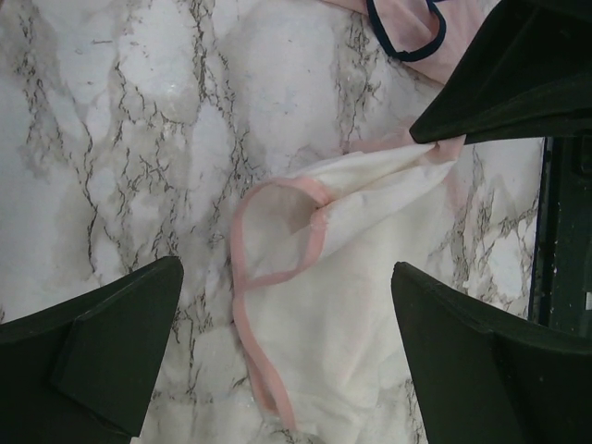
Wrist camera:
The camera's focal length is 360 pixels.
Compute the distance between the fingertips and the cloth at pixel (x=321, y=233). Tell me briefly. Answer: approx 4.1 centimetres
